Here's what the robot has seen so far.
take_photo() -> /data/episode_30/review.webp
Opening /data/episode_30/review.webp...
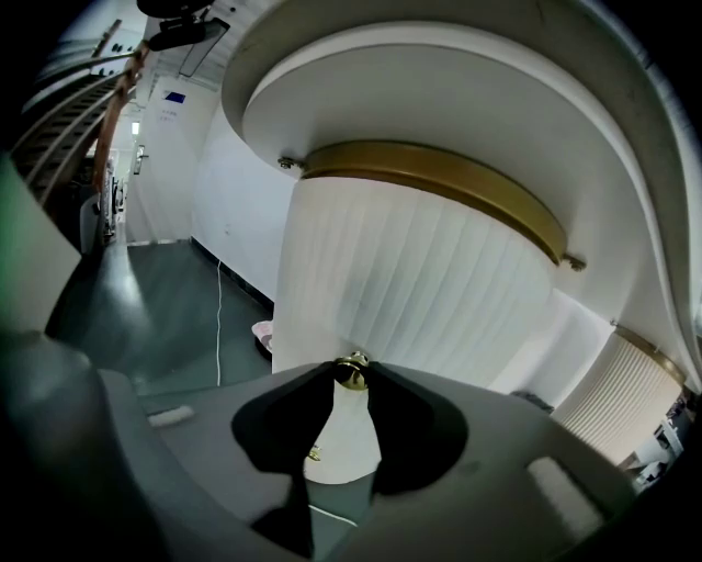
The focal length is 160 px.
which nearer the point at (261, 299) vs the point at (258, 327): point at (258, 327)
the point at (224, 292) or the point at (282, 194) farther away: point at (224, 292)
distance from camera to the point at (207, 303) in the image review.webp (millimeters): 887
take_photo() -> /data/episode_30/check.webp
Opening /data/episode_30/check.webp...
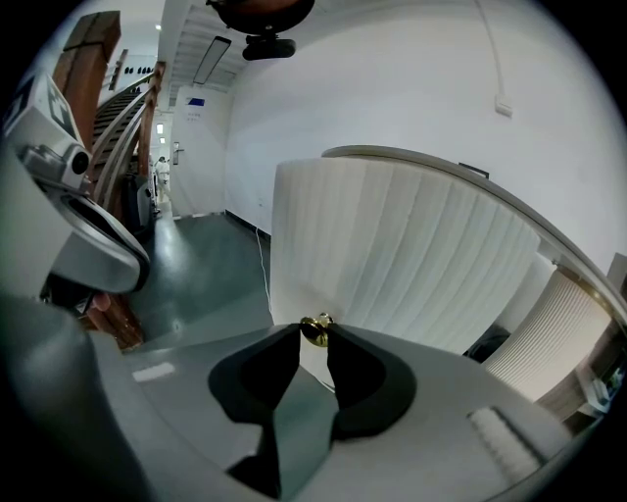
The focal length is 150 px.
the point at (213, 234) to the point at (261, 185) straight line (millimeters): 835
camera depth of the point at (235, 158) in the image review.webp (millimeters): 1018
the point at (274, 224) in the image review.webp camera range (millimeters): 893
